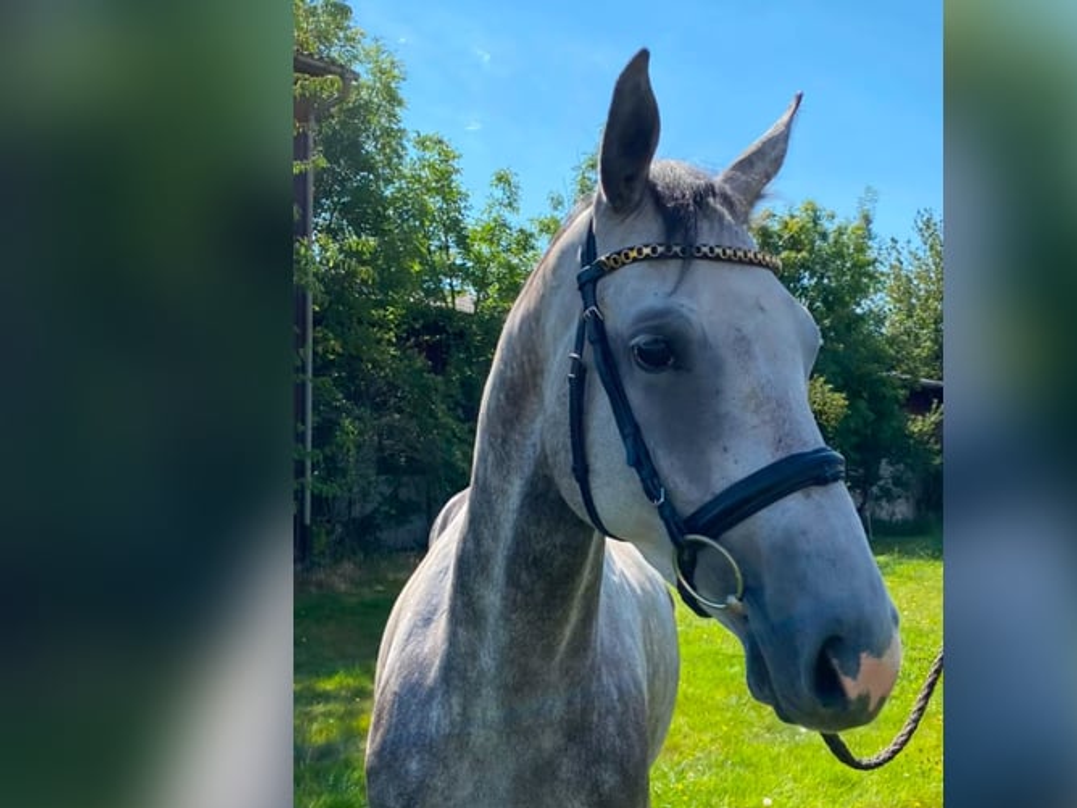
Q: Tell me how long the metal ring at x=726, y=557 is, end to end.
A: 90 mm
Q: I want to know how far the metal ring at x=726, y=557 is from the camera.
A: 1009 mm
